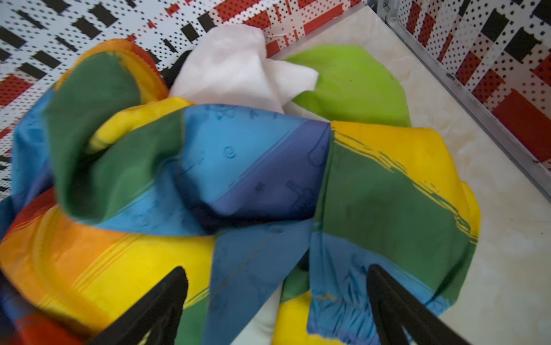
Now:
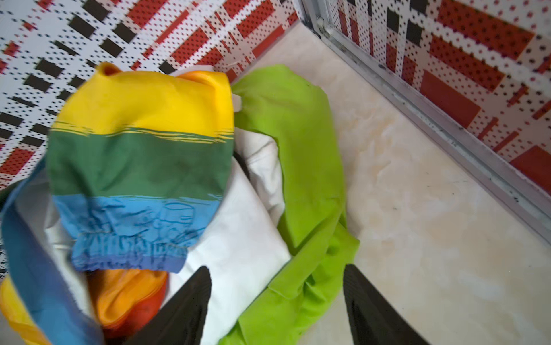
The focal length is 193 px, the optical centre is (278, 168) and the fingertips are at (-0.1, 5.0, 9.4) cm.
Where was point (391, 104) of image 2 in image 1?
[473, 119]
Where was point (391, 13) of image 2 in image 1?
[498, 16]
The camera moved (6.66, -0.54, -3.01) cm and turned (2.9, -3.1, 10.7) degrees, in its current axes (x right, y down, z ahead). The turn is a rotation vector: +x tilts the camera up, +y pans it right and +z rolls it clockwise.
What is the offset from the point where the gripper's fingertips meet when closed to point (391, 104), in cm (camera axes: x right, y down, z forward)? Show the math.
In image 1: (473, 119)
Lens distortion: small
Corrected for the turn = (473, 119) rotated by (-2.9, 3.1, -10.7) degrees = (479, 89)
Disparity in x = 479 - 391 = 88 px
Pixels from centre = 479 - 278 = 201 px
Depth = (focal length * move right - pixels from centre * move ahead) / disparity = (193 * 6.66 - 201 * (-3.01)) / 88 = (1285.38 - (-605.01)) / 88 = 1890.39 / 88 = 21.5 cm
Right of the camera: about 12.5 cm
Down from the camera: about -6.7 cm
Offset = (right, down, depth) - fingertips = (12.5, -6.7, 21.5) - (-0.1, 5.0, 9.4) = (12.6, -11.7, 12.1) cm
Between the fingers? no
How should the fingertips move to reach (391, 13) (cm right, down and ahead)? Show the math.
In image 1: (498, 16)
Lens distortion: small
Corrected for the turn = (498, 16) rotated by (-2.9, 3.1, -10.7) degrees = (480, -16)
Disparity in x = 480 - 391 = 89 px
Pixels from centre = 480 - 278 = 202 px
Depth = (focal length * move right - pixels from centre * move ahead) / disparity = (193 * 6.66 - 202 * (-3.01)) / 89 = (1285.38 - (-608.02)) / 89 = 1893.4 / 89 = 21.3 cm
Right of the camera: about 12.5 cm
Down from the camera: about -16.1 cm
Offset = (right, down, depth) - fingertips = (12.5, -16.1, 21.3) - (-0.1, 5.0, 9.4) = (12.6, -21.1, 11.9) cm
Between the fingers? no
